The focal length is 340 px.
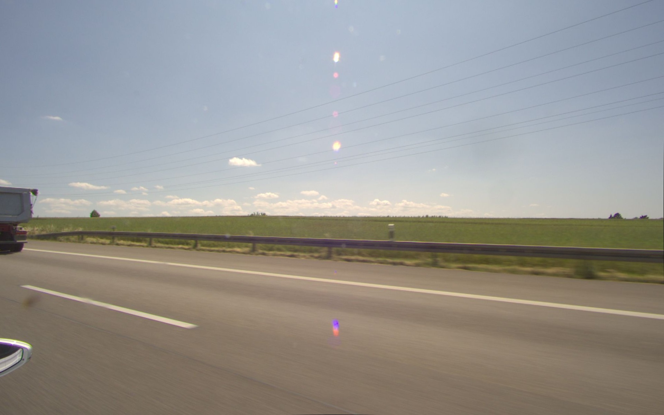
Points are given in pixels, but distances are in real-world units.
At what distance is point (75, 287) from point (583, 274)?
12.2m

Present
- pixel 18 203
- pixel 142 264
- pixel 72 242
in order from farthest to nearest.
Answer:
pixel 72 242 > pixel 18 203 > pixel 142 264

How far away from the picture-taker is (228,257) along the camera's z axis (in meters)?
13.2

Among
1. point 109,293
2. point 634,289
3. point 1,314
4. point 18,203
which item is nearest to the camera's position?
point 1,314

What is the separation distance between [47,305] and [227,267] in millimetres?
4820

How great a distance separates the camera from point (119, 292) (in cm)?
687

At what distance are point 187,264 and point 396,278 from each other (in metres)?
6.91

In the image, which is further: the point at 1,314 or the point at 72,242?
the point at 72,242

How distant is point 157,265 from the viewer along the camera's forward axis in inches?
436

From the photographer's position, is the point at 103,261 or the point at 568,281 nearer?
the point at 568,281

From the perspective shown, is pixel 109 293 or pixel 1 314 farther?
pixel 109 293

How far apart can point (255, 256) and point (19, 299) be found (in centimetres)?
768

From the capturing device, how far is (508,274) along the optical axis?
30.9 feet

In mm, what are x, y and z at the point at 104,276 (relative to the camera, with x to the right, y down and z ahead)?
(-6014, 1574, 8949)

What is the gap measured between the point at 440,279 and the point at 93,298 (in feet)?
24.2

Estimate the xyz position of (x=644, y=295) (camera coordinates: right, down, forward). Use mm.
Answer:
(6134, 1537, 6685)

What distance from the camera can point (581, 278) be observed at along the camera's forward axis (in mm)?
8583

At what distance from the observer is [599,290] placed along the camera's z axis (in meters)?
7.17

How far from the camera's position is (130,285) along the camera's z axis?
7623 millimetres

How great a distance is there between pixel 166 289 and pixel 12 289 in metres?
3.21

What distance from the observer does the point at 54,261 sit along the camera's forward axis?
38.8 ft

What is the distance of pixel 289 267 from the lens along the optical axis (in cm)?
1055

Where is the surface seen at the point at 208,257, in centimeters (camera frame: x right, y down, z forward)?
(-483, 163, 1321)
